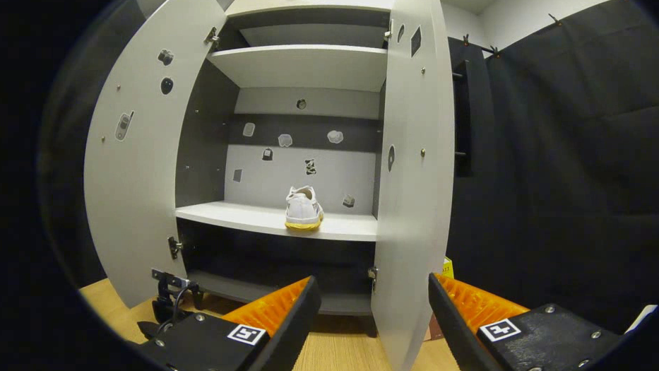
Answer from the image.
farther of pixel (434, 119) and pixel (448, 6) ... Pixel (448, 6).
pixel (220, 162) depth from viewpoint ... 68.4 centimeters.
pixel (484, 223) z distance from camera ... 78.2 centimeters.
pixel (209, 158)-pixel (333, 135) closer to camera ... Pixel (209, 158).
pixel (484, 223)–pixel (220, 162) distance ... 105.7 centimeters.
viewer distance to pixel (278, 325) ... 9.3 centimeters.
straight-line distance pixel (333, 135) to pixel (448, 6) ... 213.3 centimeters.
